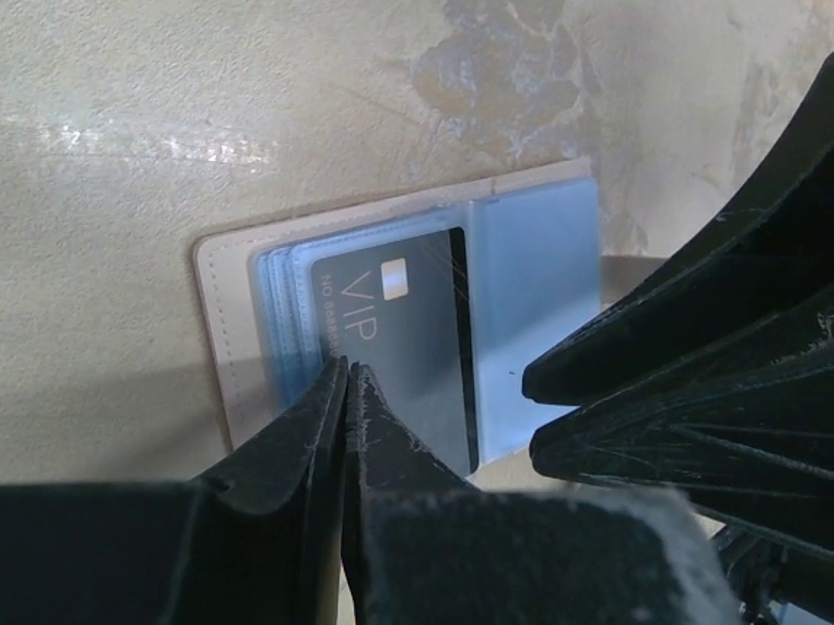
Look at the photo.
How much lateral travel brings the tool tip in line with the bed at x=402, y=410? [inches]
Not in the image.
I need to line up with the black credit card at x=406, y=342. How far sideways? [inches]
0.7 right
